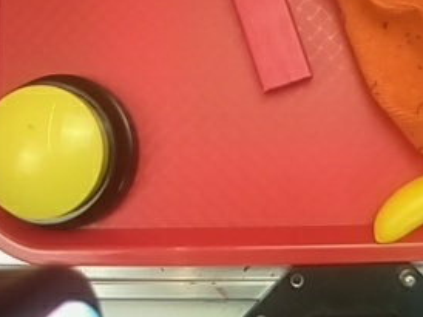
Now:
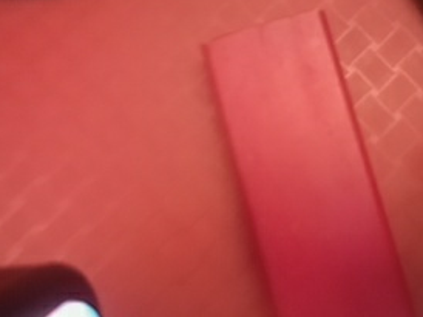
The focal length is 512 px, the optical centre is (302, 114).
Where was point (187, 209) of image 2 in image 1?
[210, 12]
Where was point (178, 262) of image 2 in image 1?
[207, 33]
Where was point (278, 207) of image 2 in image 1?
[244, 1]
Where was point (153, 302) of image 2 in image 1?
[197, 50]
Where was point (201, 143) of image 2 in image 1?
out of view
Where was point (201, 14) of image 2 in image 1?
out of view
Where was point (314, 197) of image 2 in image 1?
out of view
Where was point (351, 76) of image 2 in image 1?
out of view
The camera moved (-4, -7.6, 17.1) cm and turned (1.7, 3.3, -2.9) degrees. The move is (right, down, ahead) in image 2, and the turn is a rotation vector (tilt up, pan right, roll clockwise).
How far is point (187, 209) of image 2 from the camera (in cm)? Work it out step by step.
In image 1: (210, 12)
Lens distortion: small
With the camera's turn undone = (210, 12) rotated by (-1.7, -3.3, 2.9) degrees = (185, 21)
Parallax in y = 21 - 209 = -188 px
Pixels from centre = 21 - 114 = -93 px
Depth = (focal length · move down - pixels from centre · move ahead) / parallax = (512 · (-7.6) - (-93) · 17.1) / (-188) = (-3891.2 - (-1590.3)) / (-188) = -2300.9 / (-188) = 12.2 cm
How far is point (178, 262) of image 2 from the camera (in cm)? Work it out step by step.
In image 1: (207, 33)
Lens distortion: small
With the camera's turn undone = (207, 33) rotated by (-1.7, -3.3, 2.9) degrees = (181, 42)
Parallax in y = 42 - 262 = -220 px
Pixels from centre = 42 - 114 = -72 px
Depth = (focal length · move down - pixels from centre · move ahead) / parallax = (512 · (-7.6) - (-72) · 17.1) / (-220) = (-3891.2 - (-1231.2)) / (-220) = -2660 / (-220) = 12.1 cm
